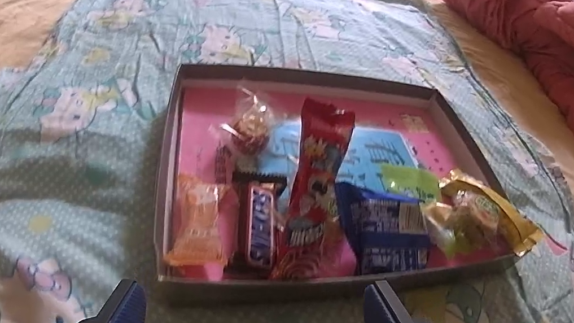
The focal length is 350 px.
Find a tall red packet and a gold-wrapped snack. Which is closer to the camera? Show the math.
Tall red packet: at (316, 179), depth ≈ 19.1 cm
Gold-wrapped snack: at (508, 218), depth ≈ 23.8 cm
Compare the depths: 19.1 < 23.8
Answer: tall red packet
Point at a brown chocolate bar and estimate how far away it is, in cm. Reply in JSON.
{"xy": [258, 227], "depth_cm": 22.7}
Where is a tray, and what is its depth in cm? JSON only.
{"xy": [266, 289], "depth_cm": 19.4}
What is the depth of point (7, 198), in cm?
23.1
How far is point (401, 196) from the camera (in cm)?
23.2
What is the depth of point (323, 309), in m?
0.217
